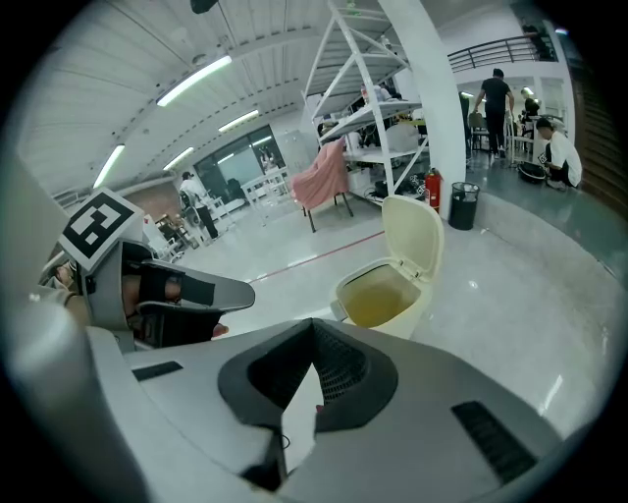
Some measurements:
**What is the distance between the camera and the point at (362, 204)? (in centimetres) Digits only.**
179.6

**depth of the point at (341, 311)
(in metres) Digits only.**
0.368

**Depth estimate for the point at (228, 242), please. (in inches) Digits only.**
96.8

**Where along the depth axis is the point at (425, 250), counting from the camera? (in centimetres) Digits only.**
31.0

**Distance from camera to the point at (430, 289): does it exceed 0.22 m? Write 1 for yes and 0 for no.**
1

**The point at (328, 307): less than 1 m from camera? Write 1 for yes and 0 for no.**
1

